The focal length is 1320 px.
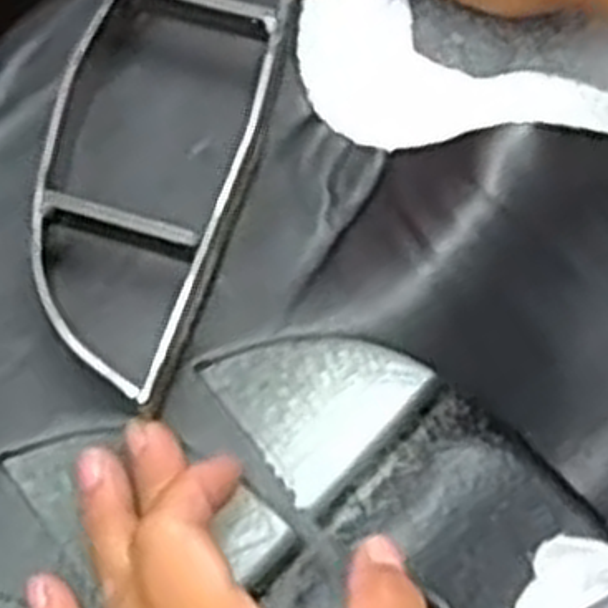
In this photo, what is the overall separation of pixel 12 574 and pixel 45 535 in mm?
15

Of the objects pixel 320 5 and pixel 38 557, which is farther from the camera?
pixel 320 5

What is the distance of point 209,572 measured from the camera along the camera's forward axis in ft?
1.204

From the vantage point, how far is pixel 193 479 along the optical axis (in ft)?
1.271

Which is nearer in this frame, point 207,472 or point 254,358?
point 207,472

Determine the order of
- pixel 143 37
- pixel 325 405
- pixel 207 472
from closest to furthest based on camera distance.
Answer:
pixel 207 472, pixel 325 405, pixel 143 37

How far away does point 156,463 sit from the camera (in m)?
0.411

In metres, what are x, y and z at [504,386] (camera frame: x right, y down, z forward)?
(0.067, 0.028, 0.447)

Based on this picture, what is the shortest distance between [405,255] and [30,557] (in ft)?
0.505

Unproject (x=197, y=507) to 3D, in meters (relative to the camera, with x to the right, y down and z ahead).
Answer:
(-0.031, 0.059, 0.383)

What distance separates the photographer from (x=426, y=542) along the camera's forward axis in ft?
1.474

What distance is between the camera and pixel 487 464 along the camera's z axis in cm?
46.0

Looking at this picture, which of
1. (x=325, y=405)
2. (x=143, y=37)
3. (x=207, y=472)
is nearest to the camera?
(x=207, y=472)

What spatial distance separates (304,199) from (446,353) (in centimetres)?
7.3

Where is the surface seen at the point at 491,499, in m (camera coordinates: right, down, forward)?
(0.064, 0.067, 0.454)

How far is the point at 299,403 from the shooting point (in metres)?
0.435

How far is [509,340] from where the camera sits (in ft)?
1.457

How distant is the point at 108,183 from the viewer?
0.460 meters

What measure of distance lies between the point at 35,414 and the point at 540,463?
6.78 inches

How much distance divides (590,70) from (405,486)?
165mm

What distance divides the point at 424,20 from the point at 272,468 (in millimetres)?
176

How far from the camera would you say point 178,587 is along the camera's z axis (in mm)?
365

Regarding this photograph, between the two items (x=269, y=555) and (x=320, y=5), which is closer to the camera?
(x=269, y=555)
